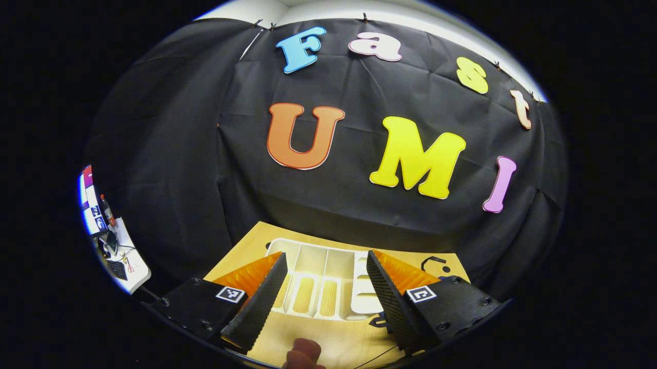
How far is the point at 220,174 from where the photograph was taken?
2.232 ft

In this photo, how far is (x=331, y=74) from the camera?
46.8 centimetres

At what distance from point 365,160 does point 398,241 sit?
1.500 ft

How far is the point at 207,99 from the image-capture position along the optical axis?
44.2 centimetres

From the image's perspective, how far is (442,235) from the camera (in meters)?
0.612

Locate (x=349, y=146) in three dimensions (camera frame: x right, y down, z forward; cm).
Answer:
(7.6, -16.5, 56.0)

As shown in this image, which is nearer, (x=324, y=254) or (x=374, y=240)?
(x=324, y=254)

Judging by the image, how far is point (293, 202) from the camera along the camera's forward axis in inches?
27.13

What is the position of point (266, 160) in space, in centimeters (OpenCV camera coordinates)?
(-25.5, -12.7, 63.4)

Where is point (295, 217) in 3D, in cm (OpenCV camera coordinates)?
(-14.7, 15.8, 72.0)

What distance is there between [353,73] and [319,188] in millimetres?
531

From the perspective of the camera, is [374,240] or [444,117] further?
[374,240]

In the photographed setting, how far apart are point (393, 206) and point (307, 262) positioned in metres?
0.403

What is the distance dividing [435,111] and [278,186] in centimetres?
70.4

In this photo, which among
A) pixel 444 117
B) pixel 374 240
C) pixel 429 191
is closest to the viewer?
pixel 444 117

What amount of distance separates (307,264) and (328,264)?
2.75 inches

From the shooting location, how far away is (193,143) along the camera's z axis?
0.491m

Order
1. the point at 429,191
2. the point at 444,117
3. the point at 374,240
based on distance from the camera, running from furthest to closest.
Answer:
the point at 374,240 → the point at 429,191 → the point at 444,117

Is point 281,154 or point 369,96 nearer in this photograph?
point 369,96

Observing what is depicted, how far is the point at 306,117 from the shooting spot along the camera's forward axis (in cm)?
54.9

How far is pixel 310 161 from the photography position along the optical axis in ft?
2.020

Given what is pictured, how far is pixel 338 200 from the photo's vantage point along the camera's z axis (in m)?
0.647

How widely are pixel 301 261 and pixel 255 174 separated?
452 millimetres
